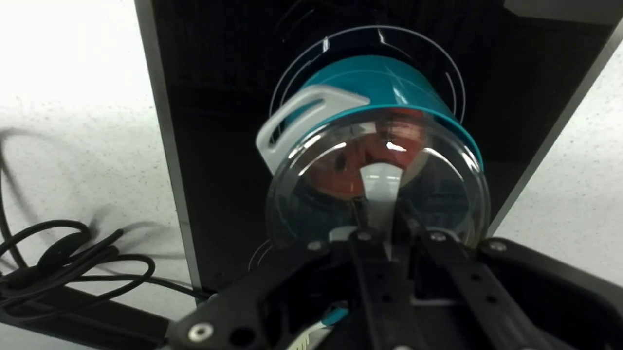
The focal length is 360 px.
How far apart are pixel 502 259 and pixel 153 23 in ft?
0.731

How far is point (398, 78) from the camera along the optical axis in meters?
0.192

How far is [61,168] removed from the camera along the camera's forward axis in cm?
29.3

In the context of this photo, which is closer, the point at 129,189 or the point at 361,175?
the point at 361,175

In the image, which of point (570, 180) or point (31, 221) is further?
point (31, 221)

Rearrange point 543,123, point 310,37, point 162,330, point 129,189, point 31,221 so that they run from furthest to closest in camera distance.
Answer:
point 162,330 > point 31,221 > point 129,189 > point 543,123 > point 310,37

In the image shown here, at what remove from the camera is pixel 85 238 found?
34.0 centimetres

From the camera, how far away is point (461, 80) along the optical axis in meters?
0.245

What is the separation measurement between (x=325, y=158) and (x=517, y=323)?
0.107 metres

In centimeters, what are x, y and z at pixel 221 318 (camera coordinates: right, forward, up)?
(-2.3, 8.8, -3.5)

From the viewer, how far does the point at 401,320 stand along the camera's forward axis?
7.9 cm

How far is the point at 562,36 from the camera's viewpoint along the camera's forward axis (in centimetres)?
22.7

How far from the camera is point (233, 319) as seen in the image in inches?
3.47

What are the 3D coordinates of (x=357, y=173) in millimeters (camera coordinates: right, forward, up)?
(21, 171, 1)

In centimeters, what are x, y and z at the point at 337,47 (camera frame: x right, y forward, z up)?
(1.5, 22.8, 8.2)

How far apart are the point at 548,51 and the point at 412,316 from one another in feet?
0.759

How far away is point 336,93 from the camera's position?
162 millimetres

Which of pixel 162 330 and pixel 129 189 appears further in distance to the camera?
pixel 162 330

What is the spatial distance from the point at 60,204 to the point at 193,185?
0.126 m

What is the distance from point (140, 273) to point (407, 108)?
13.82 inches

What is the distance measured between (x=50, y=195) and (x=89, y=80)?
0.132 m

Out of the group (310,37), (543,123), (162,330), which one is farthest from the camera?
(162,330)

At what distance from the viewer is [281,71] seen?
0.778 feet
